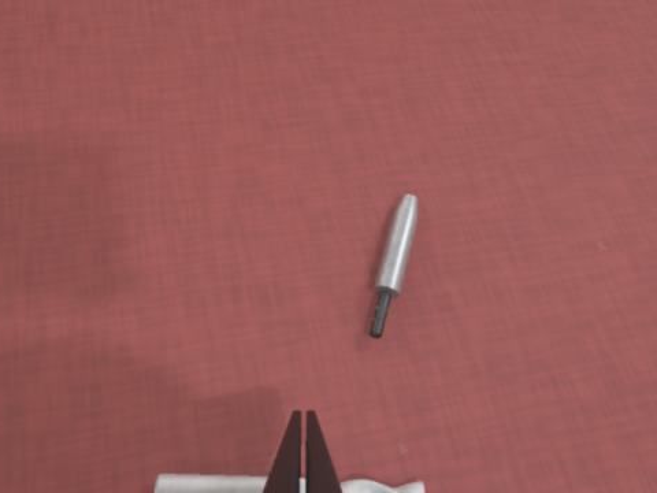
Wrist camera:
Pixel (223, 95) is at a depth of 205 mm.
In camera coordinates, pixel (78, 112) has a depth of 194 mm.
Pixel (274, 17) sits deeper in the scene than the plug seen at (394, 260), by 52 mm.
